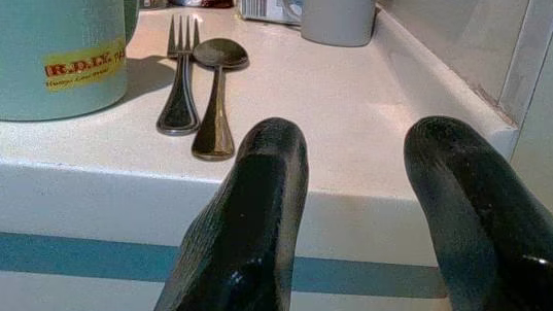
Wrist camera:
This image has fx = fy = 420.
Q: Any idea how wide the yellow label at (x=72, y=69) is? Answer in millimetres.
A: 17 millimetres
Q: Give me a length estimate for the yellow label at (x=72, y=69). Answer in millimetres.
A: 41 millimetres
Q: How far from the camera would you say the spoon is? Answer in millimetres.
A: 321 millimetres
